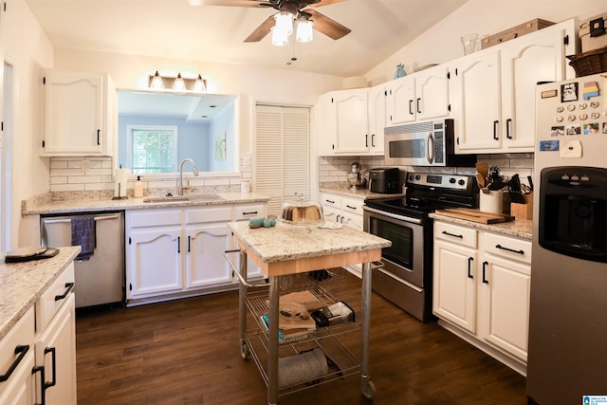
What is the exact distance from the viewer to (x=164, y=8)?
2850 mm

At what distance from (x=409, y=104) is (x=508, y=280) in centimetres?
191

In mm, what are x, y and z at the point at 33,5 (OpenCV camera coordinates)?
(-2079, -1520, 2654)

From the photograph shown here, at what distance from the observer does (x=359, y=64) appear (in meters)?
4.30

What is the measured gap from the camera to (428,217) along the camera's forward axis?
2686mm

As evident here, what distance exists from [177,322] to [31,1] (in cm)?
272

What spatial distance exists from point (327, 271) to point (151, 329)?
5.08 ft

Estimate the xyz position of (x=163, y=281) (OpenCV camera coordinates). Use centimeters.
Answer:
(-129, 73, 318)

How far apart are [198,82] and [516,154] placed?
312 cm

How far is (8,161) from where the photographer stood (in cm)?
240

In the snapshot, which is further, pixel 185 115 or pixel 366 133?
pixel 185 115

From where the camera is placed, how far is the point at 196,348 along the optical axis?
7.91ft

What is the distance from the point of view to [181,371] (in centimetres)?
215

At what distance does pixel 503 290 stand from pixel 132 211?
2922mm

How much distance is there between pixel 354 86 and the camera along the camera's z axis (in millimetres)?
4172

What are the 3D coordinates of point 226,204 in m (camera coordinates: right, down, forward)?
(-0.76, 0.02, 3.37)

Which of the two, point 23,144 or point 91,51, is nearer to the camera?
point 23,144

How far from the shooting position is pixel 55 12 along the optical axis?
2779mm

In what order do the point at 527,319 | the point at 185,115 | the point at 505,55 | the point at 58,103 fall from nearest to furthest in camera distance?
the point at 527,319, the point at 505,55, the point at 58,103, the point at 185,115

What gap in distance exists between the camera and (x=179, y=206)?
318 centimetres

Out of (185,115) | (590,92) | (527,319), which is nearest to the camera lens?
(590,92)

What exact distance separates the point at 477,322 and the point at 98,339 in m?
2.71

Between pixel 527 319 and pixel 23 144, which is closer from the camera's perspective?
pixel 527 319
